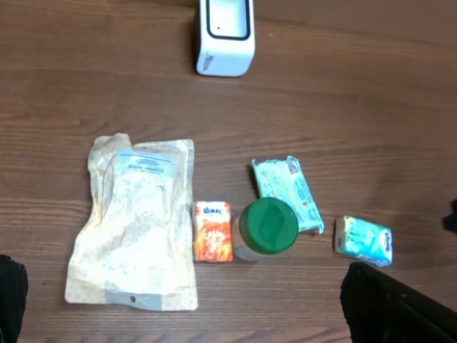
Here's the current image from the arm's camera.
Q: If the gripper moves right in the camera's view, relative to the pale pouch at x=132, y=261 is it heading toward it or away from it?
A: away from it
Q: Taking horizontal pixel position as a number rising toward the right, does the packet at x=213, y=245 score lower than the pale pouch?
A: no
